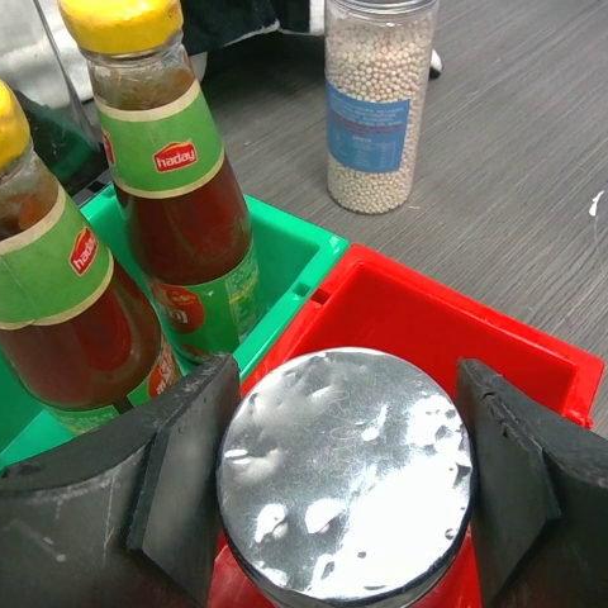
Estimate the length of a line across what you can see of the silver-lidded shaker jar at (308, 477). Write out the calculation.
Actual size ~ 5.0 cm
Edges: (218, 477), (474, 477)
Size in the image = 474 - 218 = 256 px
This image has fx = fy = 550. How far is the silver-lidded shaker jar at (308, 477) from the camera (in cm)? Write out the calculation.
Depth = focal length * actual size / size in the image = 550 * 5.0 / 256 = 10.7 cm
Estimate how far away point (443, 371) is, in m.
0.263
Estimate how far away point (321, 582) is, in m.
0.095
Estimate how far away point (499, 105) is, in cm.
44.5
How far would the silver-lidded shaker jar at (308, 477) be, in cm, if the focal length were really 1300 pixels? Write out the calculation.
Depth = focal length * actual size / size in the image = 1300 * 5.0 / 256 = 25.4 cm
